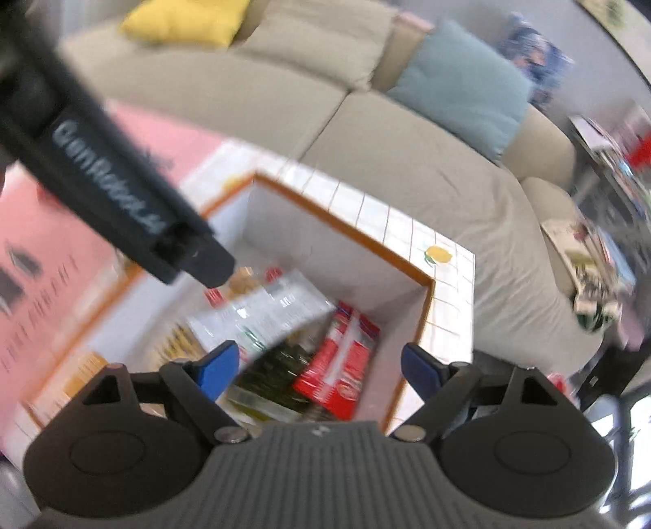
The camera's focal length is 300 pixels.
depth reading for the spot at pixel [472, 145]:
87.1 cm
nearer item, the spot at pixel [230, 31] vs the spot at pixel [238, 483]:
the spot at pixel [238, 483]
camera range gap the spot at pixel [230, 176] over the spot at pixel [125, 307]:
25.2 cm
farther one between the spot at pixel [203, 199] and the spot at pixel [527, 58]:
the spot at pixel [527, 58]
